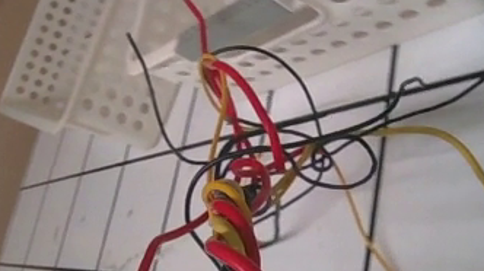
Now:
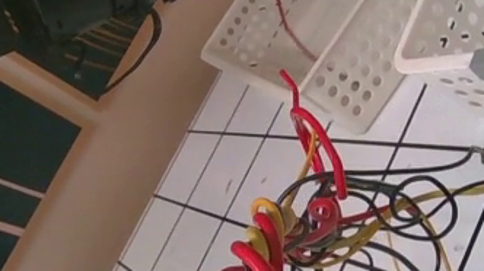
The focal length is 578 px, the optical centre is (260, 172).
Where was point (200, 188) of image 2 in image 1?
[34, 244]
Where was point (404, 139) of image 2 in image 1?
[187, 140]
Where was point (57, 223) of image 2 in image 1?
out of view
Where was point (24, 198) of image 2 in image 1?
out of view
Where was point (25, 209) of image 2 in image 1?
out of view
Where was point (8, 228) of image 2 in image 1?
out of view
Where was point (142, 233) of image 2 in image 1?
out of view
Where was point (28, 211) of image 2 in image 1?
out of view
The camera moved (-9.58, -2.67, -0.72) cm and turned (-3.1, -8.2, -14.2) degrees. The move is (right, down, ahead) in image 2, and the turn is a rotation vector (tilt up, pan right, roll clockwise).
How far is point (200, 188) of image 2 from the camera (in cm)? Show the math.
In image 1: (34, 244)
Lens distortion: small
With the camera's turn undone = (34, 244) rotated by (3.1, 8.2, 14.2) degrees = (118, 165)
Disparity in x = 118 - 200 = -82 px
Pixels from centre = 118 - 260 = -142 px
Depth = (focal length * move right - pixels from centre * move ahead) / disparity = (578 * (-9.58) - (-142) * (-0.72)) / (-82) = (-5537.24 - 102.24) / (-82) = -5639.48 / (-82) = 68.8 cm
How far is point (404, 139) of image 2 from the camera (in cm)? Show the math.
In image 1: (187, 140)
Lens distortion: small
With the camera's turn undone = (187, 140) rotated by (3.1, 8.2, 14.2) degrees = (283, 102)
Disparity in x = 283 - 404 = -121 px
Pixels from centre = 283 - 260 = 23 px
Depth = (focal length * move right - pixels from centre * move ahead) / disparity = (578 * (-9.58) - 23 * (-0.72)) / (-121) = (-5537.24 - (-16.56)) / (-121) = -5520.68 / (-121) = 45.6 cm
